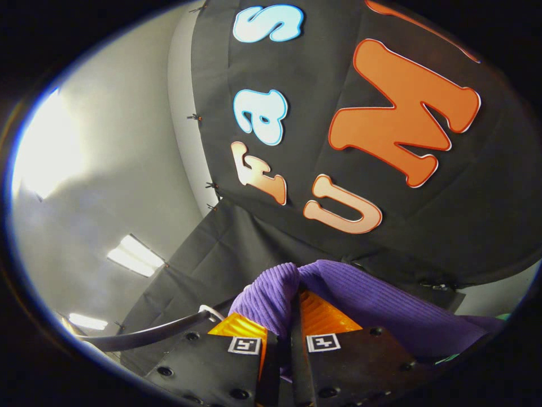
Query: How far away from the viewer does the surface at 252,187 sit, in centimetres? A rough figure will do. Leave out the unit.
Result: 96
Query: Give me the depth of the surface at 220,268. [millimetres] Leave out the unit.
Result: 1042
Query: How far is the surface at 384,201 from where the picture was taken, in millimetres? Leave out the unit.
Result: 517
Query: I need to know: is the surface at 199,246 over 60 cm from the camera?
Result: yes
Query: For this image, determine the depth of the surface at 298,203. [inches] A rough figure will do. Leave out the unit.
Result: 33
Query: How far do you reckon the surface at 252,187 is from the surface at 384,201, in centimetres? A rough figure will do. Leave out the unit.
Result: 66
